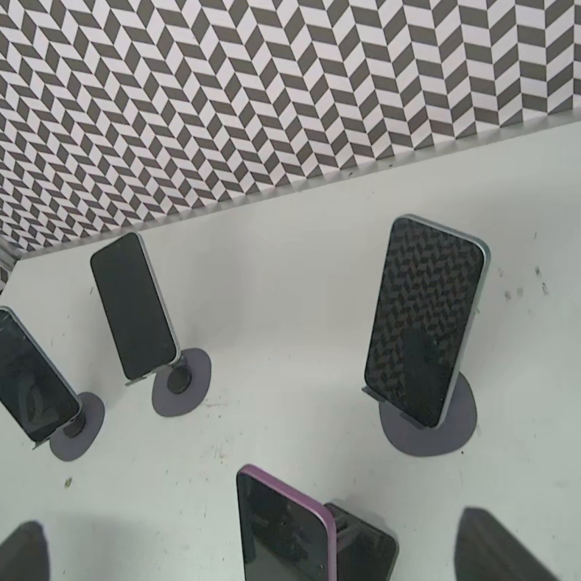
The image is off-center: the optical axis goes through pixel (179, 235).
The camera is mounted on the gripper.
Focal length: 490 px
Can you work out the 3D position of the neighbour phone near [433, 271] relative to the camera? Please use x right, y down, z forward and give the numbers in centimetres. (13.5, 0.1, 33.8)
